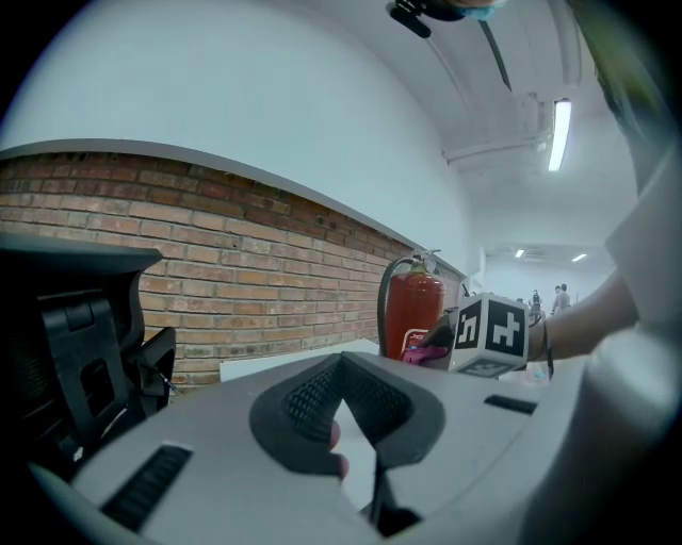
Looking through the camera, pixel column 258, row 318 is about 23.2 inches away.
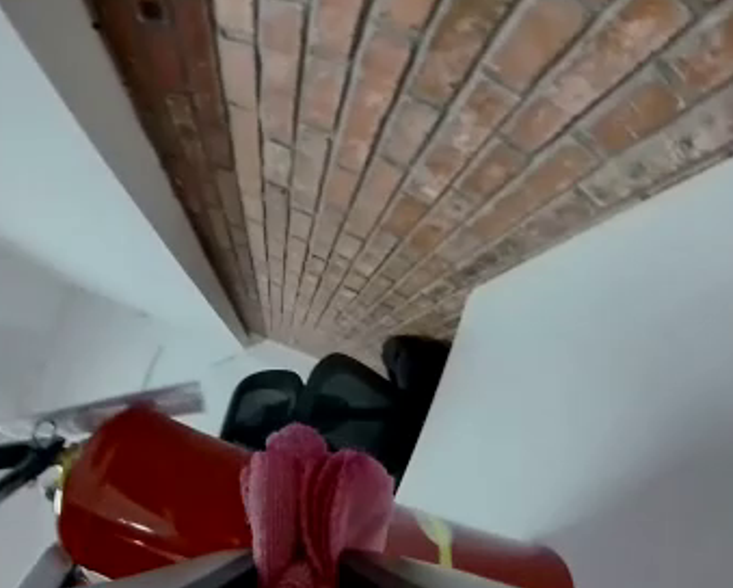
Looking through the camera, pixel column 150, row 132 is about 21.9 inches away.
